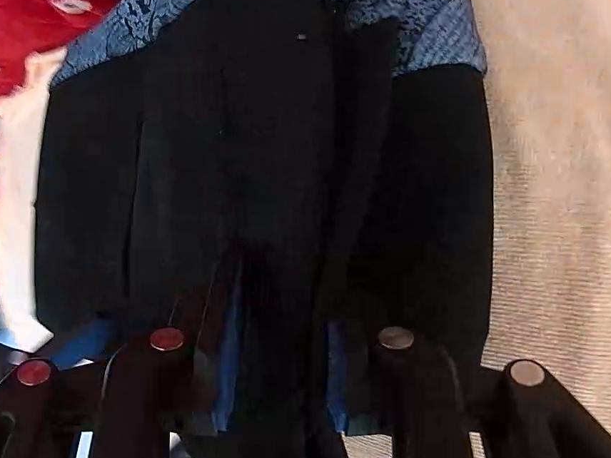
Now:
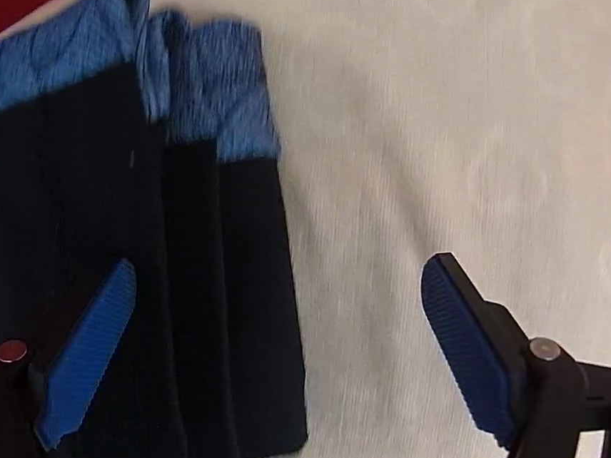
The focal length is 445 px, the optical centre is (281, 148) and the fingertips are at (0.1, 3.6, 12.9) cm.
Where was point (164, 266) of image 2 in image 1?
[334, 169]
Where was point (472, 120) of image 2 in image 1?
out of view
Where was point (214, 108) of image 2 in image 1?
[412, 12]
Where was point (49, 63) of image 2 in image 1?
out of view
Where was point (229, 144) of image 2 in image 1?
[429, 52]
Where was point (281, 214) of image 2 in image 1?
[487, 138]
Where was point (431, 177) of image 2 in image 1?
out of view
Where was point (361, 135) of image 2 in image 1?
[575, 57]
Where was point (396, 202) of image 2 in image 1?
out of view
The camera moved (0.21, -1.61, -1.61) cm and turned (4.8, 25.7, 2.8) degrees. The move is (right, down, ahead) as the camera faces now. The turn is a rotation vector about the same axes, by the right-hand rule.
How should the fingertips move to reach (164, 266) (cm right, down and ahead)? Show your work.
Same point in image 1: (334, 169)
Lens distortion: too large to triangulate
Estimated depth ≈ 11.9 cm
Right of the camera ≈ -3.3 cm
Down from the camera ≈ 3.3 cm
Offset = (right, down, depth) - fingertips = (-3.3, 3.3, 11.9) - (0.1, 3.6, 12.9) = (-3.4, -0.3, -1.0) cm
If I closed now, would that point be between the fingertips? maybe
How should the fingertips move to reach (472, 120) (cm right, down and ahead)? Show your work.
Same point in image 1: out of view, so can't triangulate
Estimated depth ≈ 15.0 cm
Right of the camera ≈ 6.9 cm
Down from the camera ≈ -1.0 cm
Offset = (right, down, depth) - fingertips = (6.9, -1.0, 15.0) - (0.1, 3.6, 12.9) = (6.8, -4.6, 2.1) cm
If I closed now, would that point be between the fingertips? no
